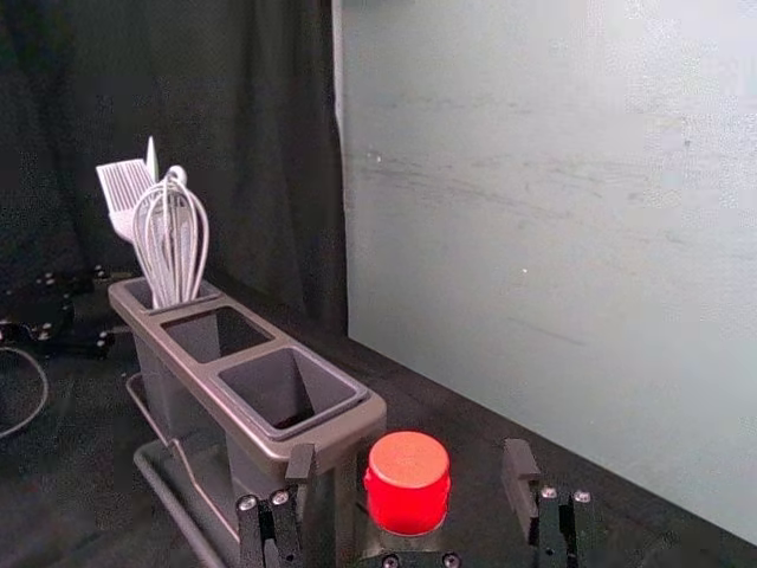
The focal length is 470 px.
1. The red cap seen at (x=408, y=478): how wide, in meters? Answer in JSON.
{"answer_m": 0.032}
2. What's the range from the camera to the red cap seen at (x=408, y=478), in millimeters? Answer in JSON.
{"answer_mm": 159}
